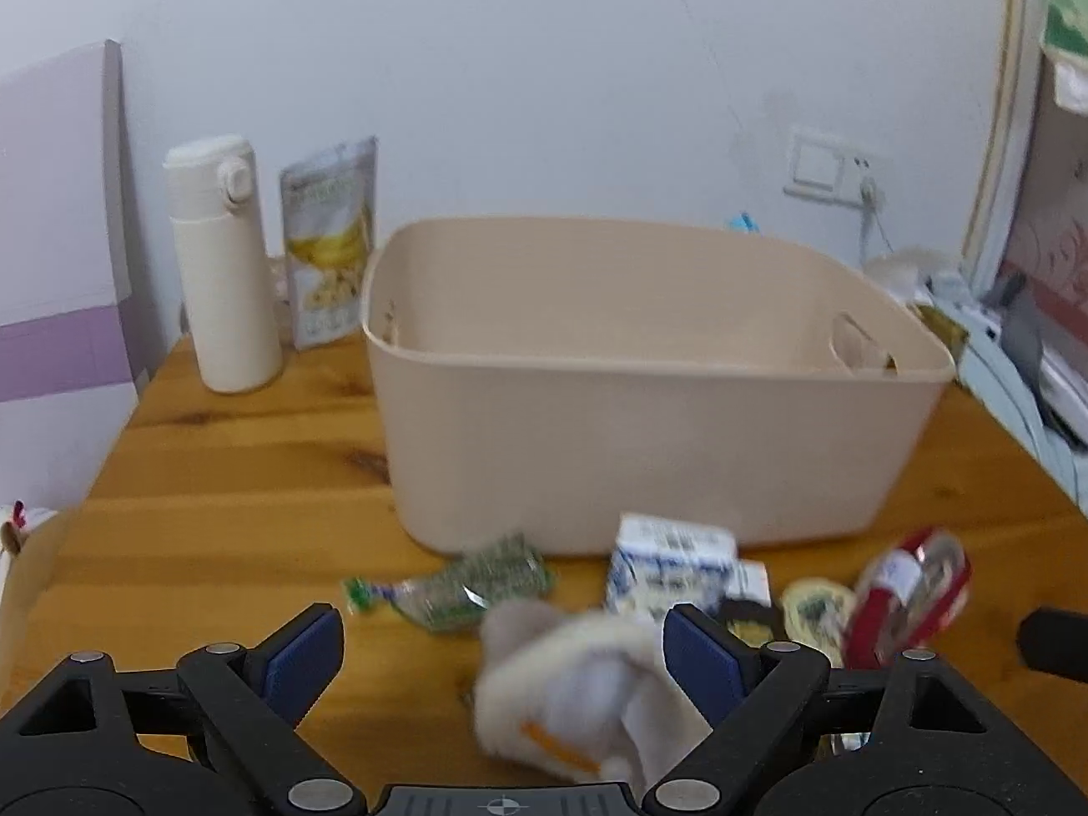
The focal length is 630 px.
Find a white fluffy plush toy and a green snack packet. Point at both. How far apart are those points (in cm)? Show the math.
White fluffy plush toy: pixel (574, 696), depth ≈ 20.6 cm
Green snack packet: pixel (445, 601), depth ≈ 25.3 cm
Difference across the image ≈ 5.4 cm
Depth difference = 25.3 − 20.6 = 4.7 cm
Distance = √(difference across the image² + depth difference²) = √(5.4² + 4.7²) = 7.2 cm
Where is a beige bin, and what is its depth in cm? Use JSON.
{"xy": [565, 375], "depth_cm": 22.7}
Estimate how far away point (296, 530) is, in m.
0.324
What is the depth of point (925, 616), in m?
0.238
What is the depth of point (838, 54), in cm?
58.0
